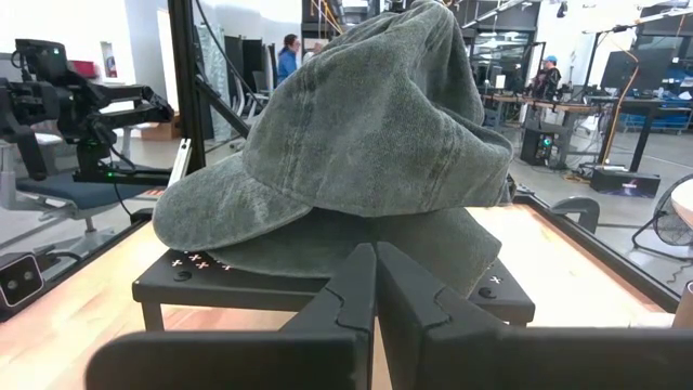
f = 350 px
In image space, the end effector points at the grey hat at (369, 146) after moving up.
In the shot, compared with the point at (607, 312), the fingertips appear higher.
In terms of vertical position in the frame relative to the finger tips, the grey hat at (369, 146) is further up.
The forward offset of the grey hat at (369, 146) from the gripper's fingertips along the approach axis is 0.053 metres.
